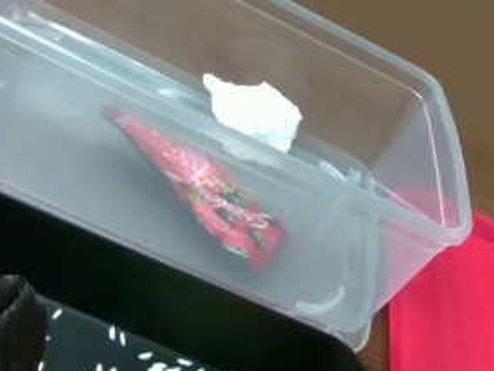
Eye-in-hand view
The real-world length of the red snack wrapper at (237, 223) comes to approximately 100 mm.
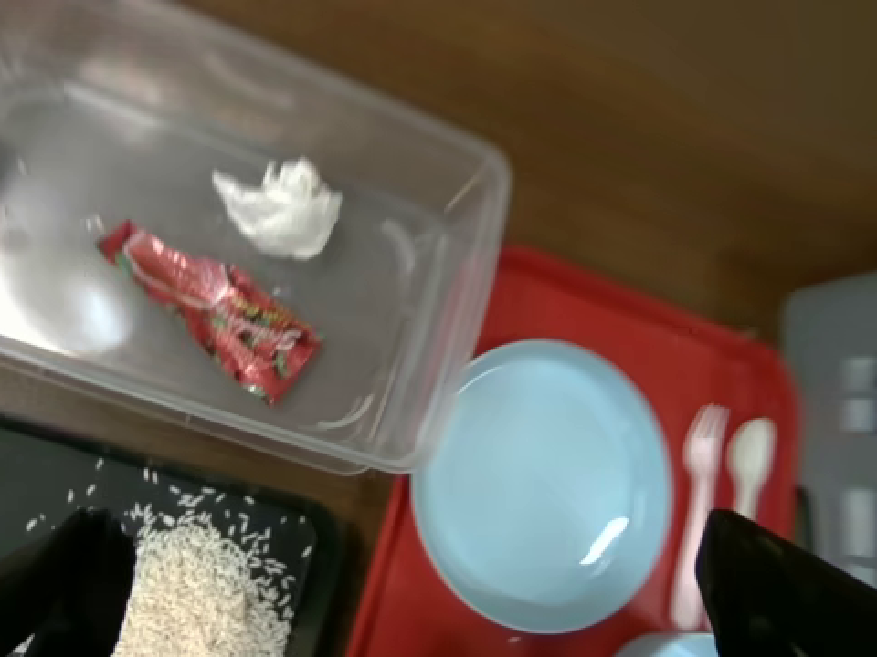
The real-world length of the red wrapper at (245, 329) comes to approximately 134 mm.
